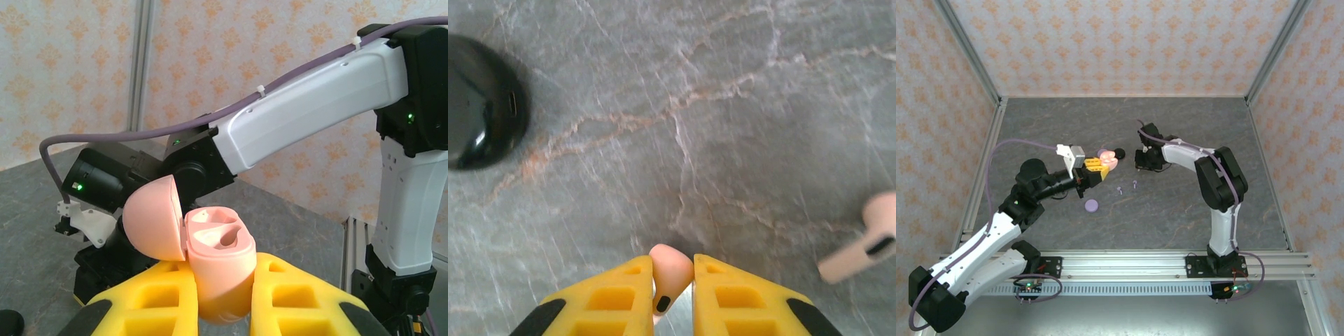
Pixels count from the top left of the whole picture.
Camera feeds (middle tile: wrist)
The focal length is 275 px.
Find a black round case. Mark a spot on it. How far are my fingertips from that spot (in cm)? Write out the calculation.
Where the fingertips would meet: pixel (675, 268), depth: about 9.3 cm
Black round case: pixel (480, 105), depth: about 8.8 cm
Forward = object depth - fingertip depth = 8.8 - 9.3 = -0.5 cm
Right of the fingertips: about -6.4 cm
Down from the fingertips: about -5.5 cm
Distance = sqrt(forward^2 + right^2 + down^2) = sqrt((-0.5)^2 + (-6.4)^2 + (-5.5)^2) = 8.5 cm
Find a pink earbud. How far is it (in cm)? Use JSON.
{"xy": [670, 271], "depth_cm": 8.4}
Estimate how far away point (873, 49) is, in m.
0.072
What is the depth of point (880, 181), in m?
0.076
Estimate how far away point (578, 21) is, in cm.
9.4
